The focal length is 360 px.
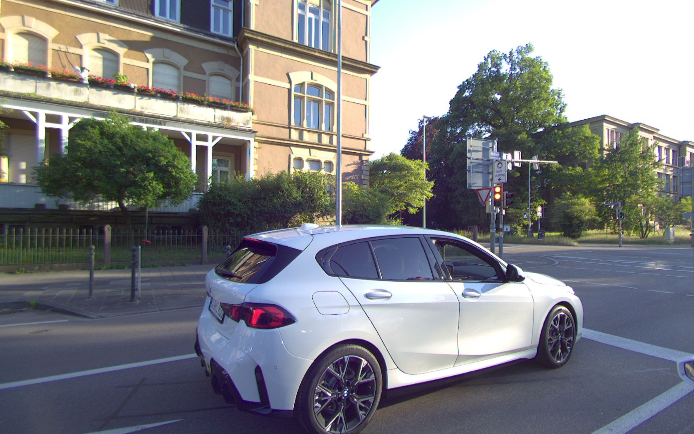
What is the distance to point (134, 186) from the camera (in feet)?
37.0

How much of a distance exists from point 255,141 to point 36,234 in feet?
31.5

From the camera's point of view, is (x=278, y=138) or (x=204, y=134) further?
(x=278, y=138)

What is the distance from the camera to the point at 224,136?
58.1 feet

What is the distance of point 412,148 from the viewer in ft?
214

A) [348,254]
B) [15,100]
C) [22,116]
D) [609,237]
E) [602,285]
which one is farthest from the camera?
[609,237]

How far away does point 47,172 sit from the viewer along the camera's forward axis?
37.4 ft

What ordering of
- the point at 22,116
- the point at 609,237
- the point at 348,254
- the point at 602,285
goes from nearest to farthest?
the point at 348,254, the point at 602,285, the point at 22,116, the point at 609,237

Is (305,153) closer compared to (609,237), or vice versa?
(305,153)

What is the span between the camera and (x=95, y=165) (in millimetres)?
11565

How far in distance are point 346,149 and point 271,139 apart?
456 centimetres

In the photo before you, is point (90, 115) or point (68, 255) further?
point (90, 115)

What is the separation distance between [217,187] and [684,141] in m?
82.6

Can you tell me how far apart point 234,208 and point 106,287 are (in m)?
6.10

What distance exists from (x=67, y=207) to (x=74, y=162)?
12.1 feet

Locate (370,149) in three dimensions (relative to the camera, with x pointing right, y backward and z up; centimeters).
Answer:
(128, -2171, 409)

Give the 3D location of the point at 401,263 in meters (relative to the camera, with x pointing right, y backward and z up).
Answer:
(0.49, -3.35, -0.40)

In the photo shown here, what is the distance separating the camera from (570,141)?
46.3 m

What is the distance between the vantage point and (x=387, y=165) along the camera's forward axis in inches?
877

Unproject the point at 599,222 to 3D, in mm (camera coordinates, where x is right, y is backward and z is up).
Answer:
(29591, -42167, -347)

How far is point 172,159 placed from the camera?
11.5 meters

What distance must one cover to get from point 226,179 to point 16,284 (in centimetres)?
835

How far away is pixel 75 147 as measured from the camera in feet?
37.1
